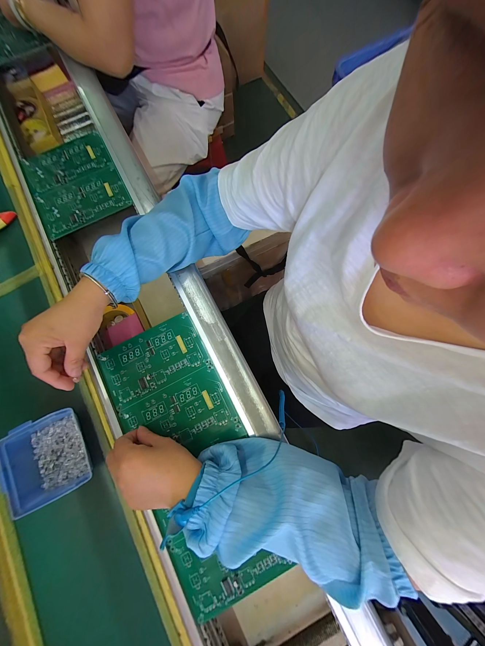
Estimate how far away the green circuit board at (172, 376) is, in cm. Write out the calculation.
Edge pixels: (136, 335), (197, 456)
True size ≈ 22.5 cm
Size in the image = √((197 − 136)² + (456 − 335)²) = 136 px
Focal length ≈ 210 px
Distance from the camera = focal length × true size / size in the image = 210 × 22.5 / 136 = 34.7 cm
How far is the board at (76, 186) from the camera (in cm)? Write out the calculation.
Edge pixels: (34, 202), (115, 165)
True size ≈ 19.4 cm
Size in the image = √((115 − 34)² + (202 − 165)²) = 89 px
Distance from the camera = focal length × true size / size in the image = 210 × 19.4 / 89 = 45.8 cm
